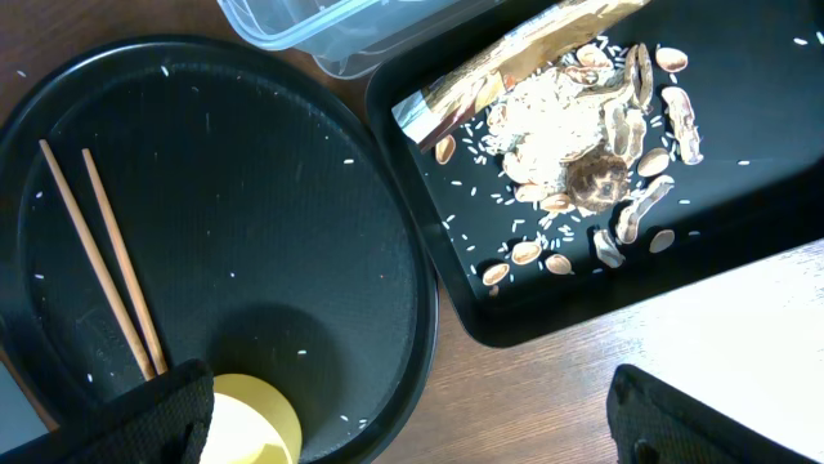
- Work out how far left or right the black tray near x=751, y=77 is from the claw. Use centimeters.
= right: 20.0
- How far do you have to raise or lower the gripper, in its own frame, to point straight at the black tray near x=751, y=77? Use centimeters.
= up: 5.2
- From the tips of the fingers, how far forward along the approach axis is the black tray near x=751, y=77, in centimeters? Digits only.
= 18.8
